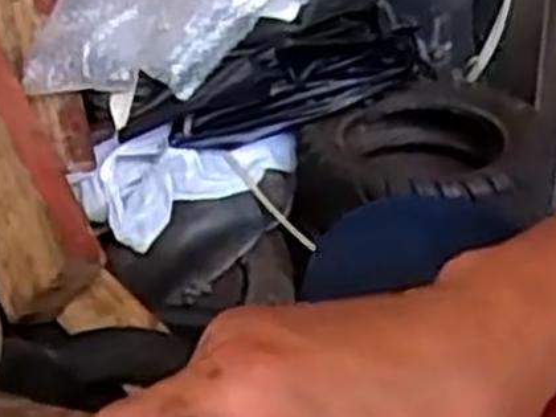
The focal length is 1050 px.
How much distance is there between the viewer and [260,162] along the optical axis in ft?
3.61

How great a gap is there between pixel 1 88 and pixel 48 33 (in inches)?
3.69

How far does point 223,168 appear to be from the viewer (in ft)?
3.53

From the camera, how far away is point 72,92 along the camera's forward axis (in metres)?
1.08

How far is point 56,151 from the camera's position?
1081mm

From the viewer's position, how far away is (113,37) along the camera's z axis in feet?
3.49

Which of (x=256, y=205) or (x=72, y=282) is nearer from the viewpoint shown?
(x=72, y=282)

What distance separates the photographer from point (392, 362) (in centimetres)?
31.3

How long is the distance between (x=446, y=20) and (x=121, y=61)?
66.1cm

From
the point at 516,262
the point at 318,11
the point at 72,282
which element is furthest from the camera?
the point at 318,11

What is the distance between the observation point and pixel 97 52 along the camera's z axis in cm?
106.3

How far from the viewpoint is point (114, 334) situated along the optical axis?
1.00 metres

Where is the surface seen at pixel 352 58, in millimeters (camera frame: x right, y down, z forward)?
(78, -157, 1095)

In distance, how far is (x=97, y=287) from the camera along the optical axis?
1018 mm

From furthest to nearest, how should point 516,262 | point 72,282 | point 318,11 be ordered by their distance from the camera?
point 318,11
point 72,282
point 516,262

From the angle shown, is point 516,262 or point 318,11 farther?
point 318,11

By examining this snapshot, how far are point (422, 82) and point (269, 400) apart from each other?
0.90 meters

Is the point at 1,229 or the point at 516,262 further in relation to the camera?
the point at 1,229

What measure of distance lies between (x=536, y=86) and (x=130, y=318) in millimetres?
511

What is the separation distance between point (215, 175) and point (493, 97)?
1.094ft

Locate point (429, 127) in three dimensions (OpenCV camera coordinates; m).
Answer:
(0.170, -0.092, 1.191)

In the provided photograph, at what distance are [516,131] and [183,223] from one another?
0.36m

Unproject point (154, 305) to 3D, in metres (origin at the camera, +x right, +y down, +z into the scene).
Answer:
(-0.127, 0.097, 1.082)
